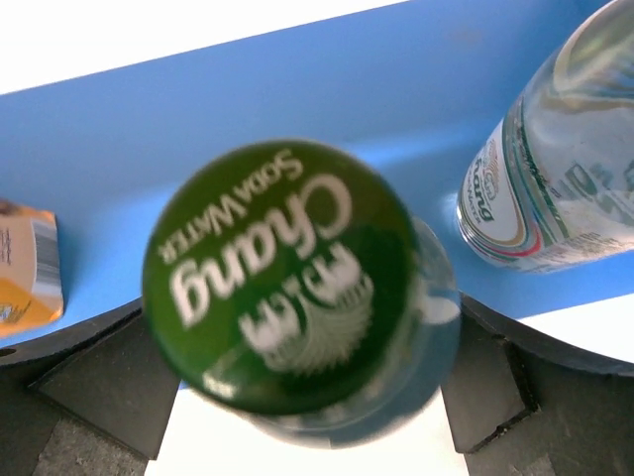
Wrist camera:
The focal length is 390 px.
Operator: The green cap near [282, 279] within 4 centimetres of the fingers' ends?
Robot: No
